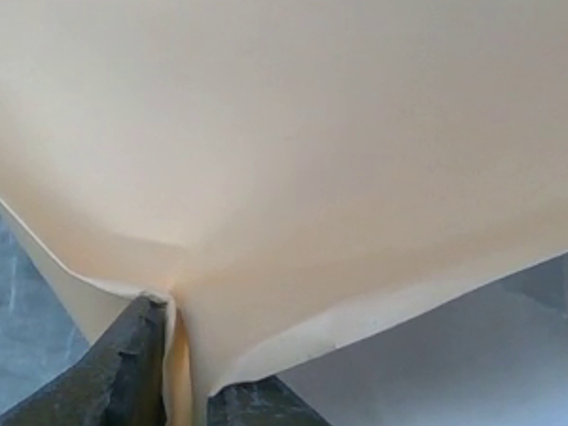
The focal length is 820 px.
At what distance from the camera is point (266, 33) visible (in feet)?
0.707

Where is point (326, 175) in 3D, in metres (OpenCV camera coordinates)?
(0.010, -0.009, 0.205)

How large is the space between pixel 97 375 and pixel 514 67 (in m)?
0.153

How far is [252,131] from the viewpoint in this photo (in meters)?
0.209

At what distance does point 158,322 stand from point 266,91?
10.3 centimetres

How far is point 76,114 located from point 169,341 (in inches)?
4.35

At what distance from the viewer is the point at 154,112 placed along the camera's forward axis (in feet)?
0.693

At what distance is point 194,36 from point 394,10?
5.3cm

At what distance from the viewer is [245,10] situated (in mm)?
216

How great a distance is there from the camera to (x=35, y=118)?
0.214m

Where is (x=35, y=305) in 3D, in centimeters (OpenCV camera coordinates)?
(-9.3, 3.4, 29.7)

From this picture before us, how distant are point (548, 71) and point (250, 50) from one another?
76mm

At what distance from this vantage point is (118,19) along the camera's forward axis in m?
0.217

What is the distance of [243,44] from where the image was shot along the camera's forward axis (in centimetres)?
21.5

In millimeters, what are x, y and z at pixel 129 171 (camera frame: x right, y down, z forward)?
(-39, -11, 205)

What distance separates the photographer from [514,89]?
8.42 inches

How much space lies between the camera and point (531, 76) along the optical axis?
0.215 metres

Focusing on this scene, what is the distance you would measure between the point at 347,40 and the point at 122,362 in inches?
5.31
